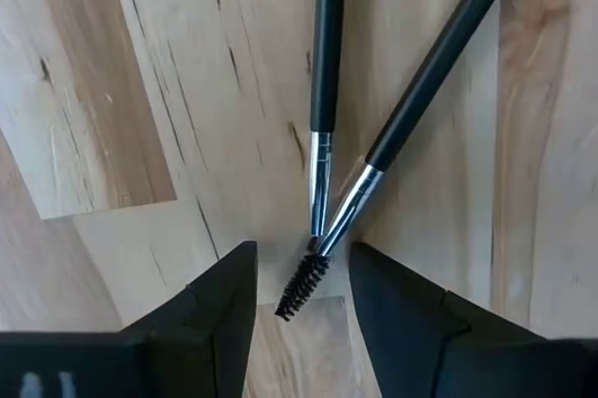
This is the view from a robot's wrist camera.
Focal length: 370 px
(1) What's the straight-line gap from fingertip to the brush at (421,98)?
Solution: 2.2 in
